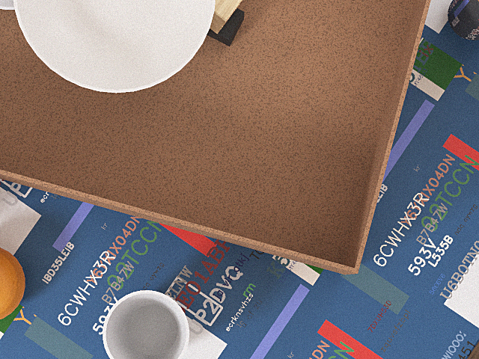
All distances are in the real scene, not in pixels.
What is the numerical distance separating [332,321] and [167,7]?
1.172ft

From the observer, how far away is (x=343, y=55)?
1137 millimetres

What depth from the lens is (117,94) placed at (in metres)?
1.13

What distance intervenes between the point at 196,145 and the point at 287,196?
0.11 m

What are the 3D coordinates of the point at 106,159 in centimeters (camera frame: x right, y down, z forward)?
(-13.7, -2.0, 112.6)

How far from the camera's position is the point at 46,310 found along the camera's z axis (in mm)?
1114

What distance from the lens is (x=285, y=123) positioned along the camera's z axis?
3.709ft

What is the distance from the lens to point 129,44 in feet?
3.51

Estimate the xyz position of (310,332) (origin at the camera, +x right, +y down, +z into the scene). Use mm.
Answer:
(73, 156, 1113)

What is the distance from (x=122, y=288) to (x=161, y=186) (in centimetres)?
11.1

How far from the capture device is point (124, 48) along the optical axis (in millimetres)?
1070

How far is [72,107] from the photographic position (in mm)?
1131

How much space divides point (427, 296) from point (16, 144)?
449 mm

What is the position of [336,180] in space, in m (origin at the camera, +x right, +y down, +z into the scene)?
(0.100, 0.001, 1.125)

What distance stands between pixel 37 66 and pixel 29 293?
234 mm

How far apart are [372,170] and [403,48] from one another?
131 mm

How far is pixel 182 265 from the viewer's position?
1.12 meters

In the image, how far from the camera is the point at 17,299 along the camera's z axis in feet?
3.52
